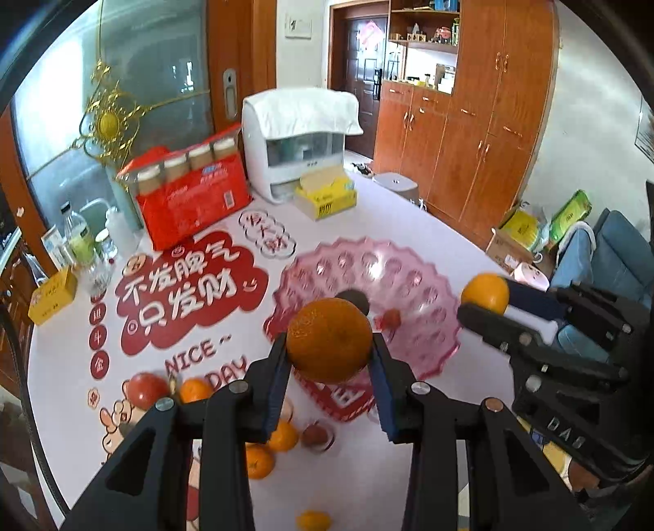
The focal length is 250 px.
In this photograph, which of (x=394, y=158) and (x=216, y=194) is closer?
(x=216, y=194)

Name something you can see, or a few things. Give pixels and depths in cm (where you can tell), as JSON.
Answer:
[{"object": "mandarin", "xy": [329, 339], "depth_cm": 10.3}, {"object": "tabletop", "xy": [73, 367]}, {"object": "pink dish", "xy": [408, 286], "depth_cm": 41.5}]

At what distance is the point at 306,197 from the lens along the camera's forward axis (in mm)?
577

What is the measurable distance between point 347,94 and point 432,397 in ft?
2.346

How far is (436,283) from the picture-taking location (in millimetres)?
385

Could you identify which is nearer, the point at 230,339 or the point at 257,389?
the point at 257,389

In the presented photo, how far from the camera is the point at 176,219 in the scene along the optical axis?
19.13 inches

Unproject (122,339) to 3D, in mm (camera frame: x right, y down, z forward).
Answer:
(-376, 116, 343)

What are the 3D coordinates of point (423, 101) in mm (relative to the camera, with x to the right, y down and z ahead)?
(763, -1374, 1498)

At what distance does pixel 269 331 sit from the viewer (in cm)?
38.4

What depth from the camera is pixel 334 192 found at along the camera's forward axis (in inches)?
23.18

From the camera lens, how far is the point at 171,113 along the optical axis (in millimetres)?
467

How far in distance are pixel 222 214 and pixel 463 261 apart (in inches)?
23.32

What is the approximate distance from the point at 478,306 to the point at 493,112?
1.812 m

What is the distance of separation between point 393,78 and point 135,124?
8.054ft

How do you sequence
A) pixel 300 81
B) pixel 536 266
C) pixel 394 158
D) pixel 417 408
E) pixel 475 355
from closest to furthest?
pixel 417 408
pixel 475 355
pixel 300 81
pixel 536 266
pixel 394 158

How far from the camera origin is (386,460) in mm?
251

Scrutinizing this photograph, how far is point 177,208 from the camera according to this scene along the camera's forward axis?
47.5cm
